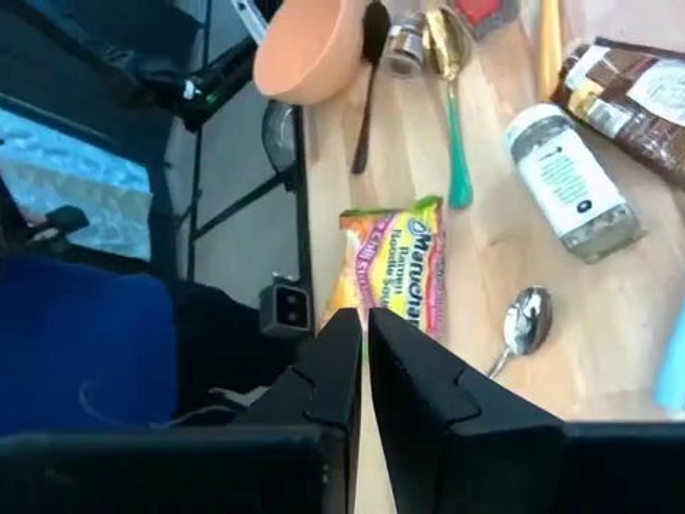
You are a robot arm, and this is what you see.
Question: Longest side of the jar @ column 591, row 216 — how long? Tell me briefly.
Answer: Maybe 0.113 m.

